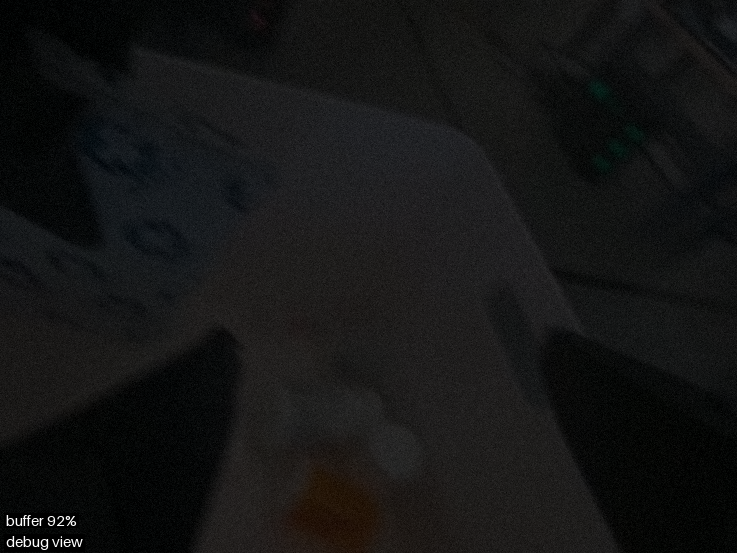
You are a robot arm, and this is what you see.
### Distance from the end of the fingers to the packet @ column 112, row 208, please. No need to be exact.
Approx. 14 cm.

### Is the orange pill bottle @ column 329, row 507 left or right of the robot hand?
Left.

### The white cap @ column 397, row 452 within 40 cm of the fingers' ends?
Yes.

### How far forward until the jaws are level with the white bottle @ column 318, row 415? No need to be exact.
Approx. 20 cm.

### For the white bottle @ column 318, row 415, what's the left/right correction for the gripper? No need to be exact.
Left 3 cm.

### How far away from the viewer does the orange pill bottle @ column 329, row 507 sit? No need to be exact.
Approx. 34 cm.

